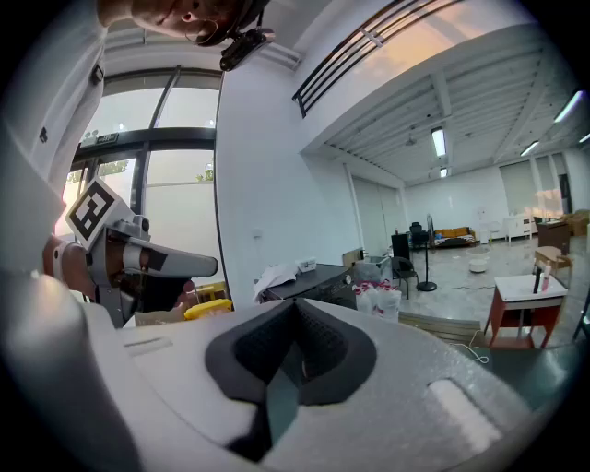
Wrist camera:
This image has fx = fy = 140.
> Are the camera and pixel <418, 253> separated by more than 2m?
[a] No [b] Yes
b
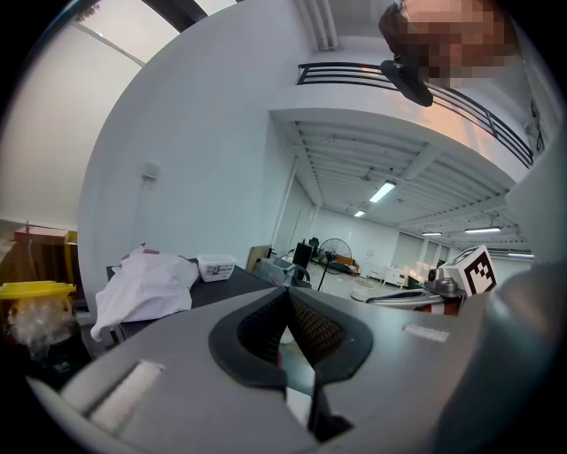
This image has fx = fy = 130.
> Are the camera and pixel <307, 218> separated by more than 10m?
[a] Yes [b] No
b
